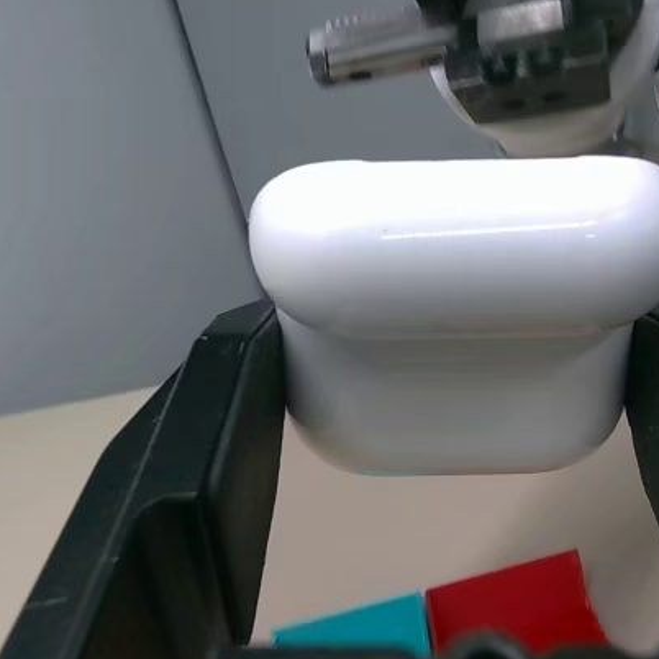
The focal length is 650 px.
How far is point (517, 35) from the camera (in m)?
0.14
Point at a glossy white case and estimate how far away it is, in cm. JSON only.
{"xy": [459, 299], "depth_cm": 7.4}
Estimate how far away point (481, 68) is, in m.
0.15
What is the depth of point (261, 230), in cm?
7.5
